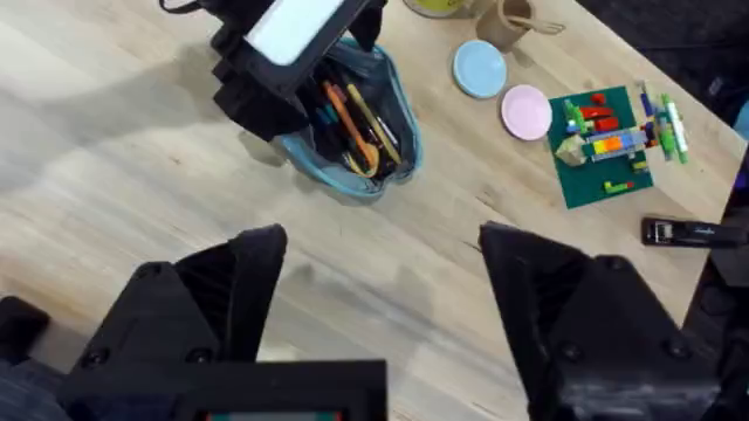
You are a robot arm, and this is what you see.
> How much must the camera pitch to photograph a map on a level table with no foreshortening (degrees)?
16°
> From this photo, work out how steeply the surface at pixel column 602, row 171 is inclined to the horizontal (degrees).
1°
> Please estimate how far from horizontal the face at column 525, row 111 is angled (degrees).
3°
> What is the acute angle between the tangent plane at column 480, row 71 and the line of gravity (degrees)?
86°
